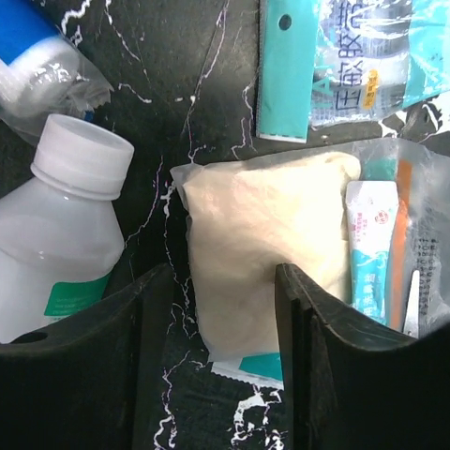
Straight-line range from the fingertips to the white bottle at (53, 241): 0.06 m.
